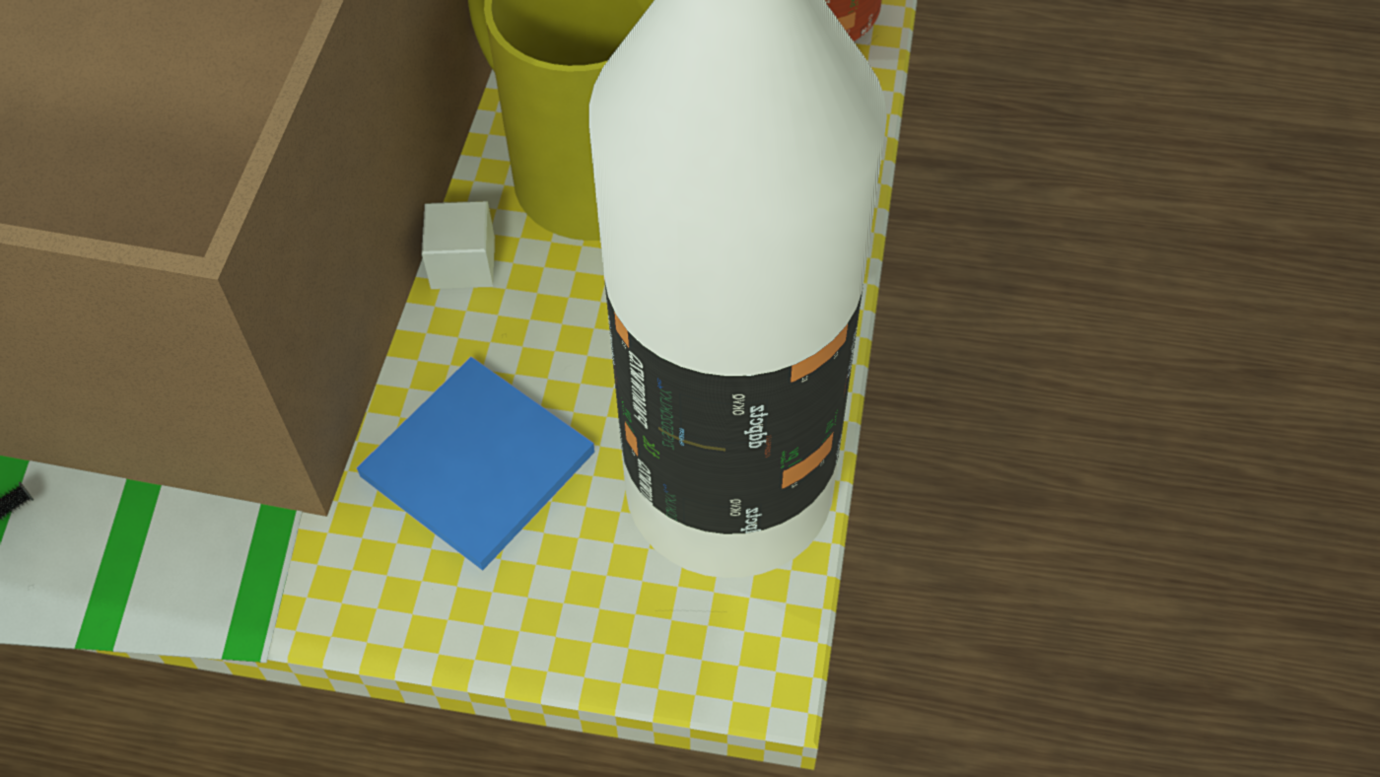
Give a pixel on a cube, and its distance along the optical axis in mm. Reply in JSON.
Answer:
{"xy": [458, 245], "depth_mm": 689}

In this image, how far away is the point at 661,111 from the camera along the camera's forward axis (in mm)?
426

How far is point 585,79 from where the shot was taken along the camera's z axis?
633 mm

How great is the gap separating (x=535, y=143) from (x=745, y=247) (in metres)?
0.255

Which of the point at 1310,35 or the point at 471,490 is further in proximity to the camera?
the point at 1310,35

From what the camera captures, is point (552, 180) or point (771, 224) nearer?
point (771, 224)

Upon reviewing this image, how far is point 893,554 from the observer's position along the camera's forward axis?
1.398 m

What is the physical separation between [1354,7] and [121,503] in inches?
61.07

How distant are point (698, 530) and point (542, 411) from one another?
0.104 m

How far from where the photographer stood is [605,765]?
4.263 ft

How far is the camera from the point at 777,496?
0.580 metres

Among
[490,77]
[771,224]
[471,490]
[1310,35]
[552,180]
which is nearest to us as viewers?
[771,224]

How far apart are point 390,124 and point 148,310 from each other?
0.154m

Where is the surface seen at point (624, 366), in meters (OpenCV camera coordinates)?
(-0.023, -0.008, 0.538)

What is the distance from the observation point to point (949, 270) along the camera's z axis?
156.3cm

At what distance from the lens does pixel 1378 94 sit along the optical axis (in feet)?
5.513

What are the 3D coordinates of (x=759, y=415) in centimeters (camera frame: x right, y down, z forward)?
(2.4, 0.9, 52.5)

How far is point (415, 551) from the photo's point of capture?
2.105ft
